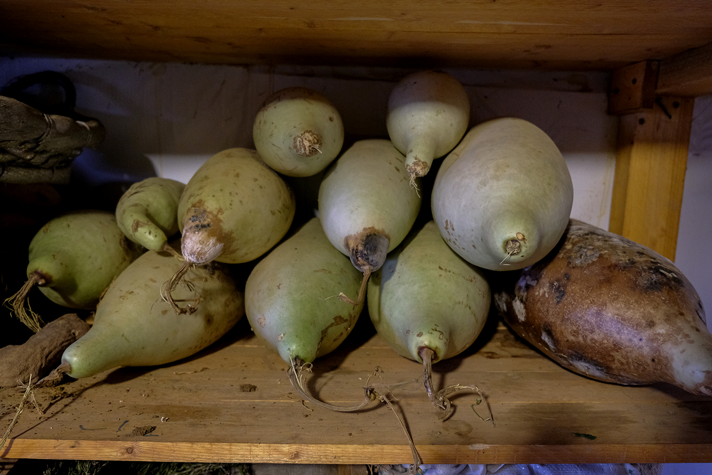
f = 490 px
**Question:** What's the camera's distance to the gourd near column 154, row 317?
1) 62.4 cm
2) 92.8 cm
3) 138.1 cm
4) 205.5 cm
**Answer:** 1

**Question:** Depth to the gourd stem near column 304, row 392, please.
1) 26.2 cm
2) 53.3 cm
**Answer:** 2

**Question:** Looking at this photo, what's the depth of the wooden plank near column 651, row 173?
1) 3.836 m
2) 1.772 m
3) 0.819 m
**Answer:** 3

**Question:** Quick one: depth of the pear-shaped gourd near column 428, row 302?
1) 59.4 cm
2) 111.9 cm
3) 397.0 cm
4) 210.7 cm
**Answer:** 1

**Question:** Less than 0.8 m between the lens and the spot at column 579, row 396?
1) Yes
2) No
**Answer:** 1

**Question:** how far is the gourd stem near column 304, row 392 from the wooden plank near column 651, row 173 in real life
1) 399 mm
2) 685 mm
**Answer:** 2

